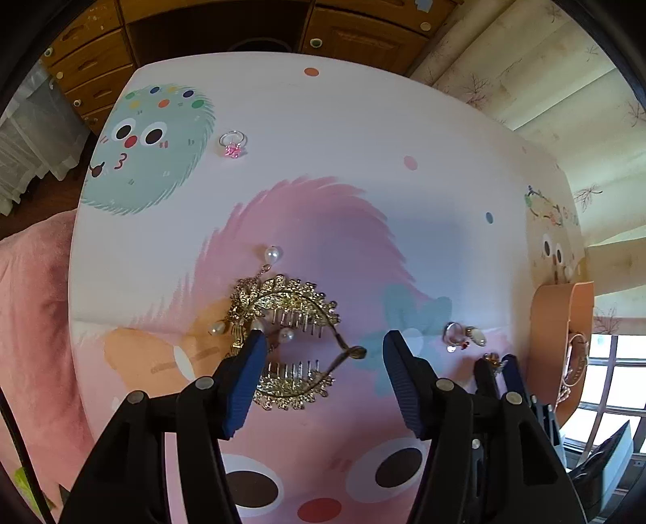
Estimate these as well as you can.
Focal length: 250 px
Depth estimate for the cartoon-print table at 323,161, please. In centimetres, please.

14.9cm.

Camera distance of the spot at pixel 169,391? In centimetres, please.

11.4cm.

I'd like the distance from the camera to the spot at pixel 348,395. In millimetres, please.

138mm.

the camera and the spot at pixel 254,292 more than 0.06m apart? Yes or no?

Yes.

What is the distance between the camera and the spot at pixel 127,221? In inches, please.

4.6in.

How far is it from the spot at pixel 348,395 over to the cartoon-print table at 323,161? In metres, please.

0.148m.

